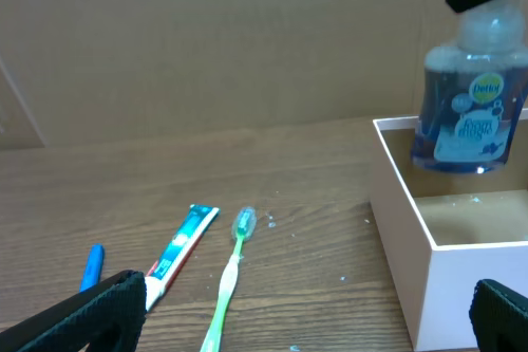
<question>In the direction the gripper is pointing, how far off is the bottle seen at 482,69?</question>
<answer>174 millimetres along the approach axis.</answer>
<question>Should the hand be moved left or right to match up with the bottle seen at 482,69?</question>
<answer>Going by the photo, right.</answer>
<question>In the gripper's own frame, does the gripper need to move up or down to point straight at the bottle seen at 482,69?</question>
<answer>Move the gripper up.</answer>
